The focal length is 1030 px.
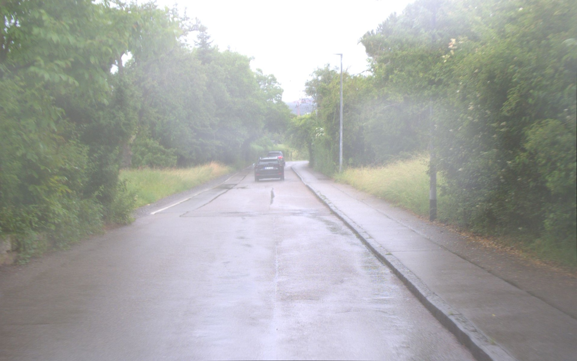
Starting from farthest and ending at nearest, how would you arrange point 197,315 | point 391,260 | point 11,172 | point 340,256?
1. point 340,256
2. point 391,260
3. point 11,172
4. point 197,315

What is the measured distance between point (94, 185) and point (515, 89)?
30.9ft

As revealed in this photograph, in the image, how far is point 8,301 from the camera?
428 inches

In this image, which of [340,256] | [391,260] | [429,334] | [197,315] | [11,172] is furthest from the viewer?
[340,256]

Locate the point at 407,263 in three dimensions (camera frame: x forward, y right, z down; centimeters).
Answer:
(1359, 159, 114)

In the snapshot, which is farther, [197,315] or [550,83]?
[550,83]

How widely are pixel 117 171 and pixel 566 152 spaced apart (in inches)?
426

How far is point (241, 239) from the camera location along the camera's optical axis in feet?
60.3

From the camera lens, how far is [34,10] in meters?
15.6

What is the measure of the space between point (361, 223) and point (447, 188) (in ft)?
7.93

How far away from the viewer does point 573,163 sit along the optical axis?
11690mm

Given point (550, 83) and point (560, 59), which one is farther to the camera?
point (550, 83)

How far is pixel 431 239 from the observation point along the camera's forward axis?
1697 cm

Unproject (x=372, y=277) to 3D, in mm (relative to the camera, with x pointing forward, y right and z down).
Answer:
(12971, 1086, 1258)

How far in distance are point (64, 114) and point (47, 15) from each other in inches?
75.2

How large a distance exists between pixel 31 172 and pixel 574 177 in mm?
7557

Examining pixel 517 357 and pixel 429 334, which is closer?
pixel 517 357

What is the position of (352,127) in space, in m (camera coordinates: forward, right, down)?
(57.98, 3.70, -2.78)

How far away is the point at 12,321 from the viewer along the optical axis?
953cm

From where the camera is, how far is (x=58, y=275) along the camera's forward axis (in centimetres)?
1290

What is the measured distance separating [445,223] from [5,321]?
39.7 ft

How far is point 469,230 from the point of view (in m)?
18.2

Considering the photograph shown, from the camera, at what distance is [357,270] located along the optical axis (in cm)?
1365
